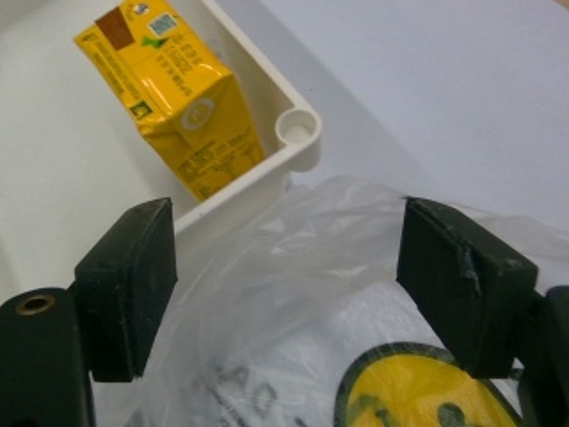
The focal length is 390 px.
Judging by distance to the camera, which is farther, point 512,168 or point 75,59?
point 75,59

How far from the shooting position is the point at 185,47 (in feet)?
0.461

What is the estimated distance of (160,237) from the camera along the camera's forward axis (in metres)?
0.090

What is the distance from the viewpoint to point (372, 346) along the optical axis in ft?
0.657

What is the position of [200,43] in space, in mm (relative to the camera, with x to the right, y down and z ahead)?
(-32, -63, 142)

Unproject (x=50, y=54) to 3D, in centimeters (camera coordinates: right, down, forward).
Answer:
(-18.6, -12.7, 29.6)

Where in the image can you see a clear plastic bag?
(308, 294)

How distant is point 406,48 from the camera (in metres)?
0.258

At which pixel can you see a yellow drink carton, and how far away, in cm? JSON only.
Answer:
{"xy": [176, 95], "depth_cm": 13.5}

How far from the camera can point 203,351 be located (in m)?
0.203

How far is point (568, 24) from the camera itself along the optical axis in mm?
248

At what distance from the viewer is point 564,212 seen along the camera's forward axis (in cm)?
21.0

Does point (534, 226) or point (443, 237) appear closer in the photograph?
point (443, 237)

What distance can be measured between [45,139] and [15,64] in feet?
0.275

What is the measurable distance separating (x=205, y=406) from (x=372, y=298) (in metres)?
0.104

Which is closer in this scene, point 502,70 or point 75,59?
point 502,70

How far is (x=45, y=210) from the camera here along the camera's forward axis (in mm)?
250

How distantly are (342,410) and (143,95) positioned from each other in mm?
170
